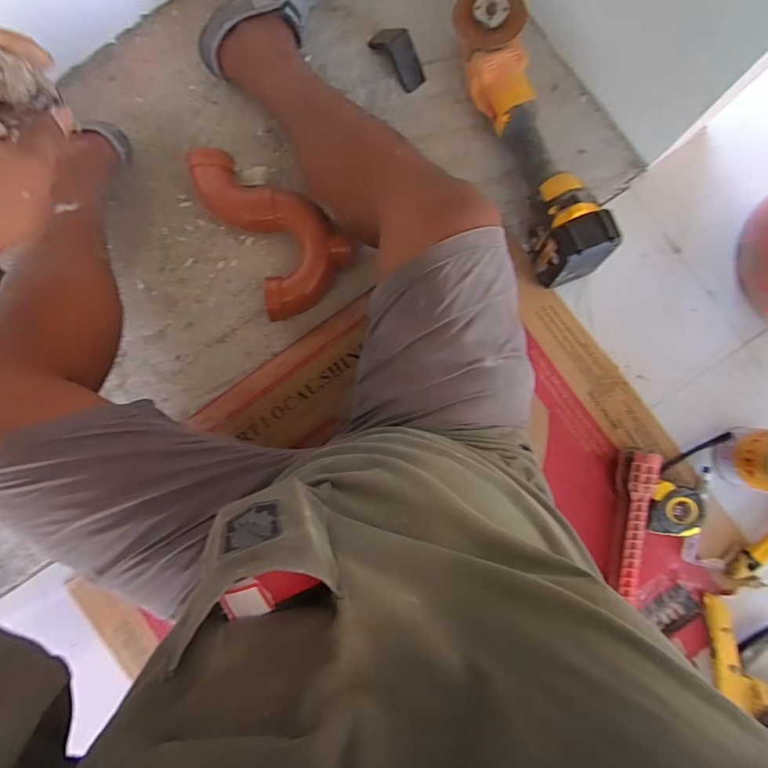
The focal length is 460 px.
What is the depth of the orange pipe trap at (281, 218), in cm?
64.8
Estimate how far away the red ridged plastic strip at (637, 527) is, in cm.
62.8
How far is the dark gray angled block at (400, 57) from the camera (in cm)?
66.2
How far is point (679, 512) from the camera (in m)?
0.61
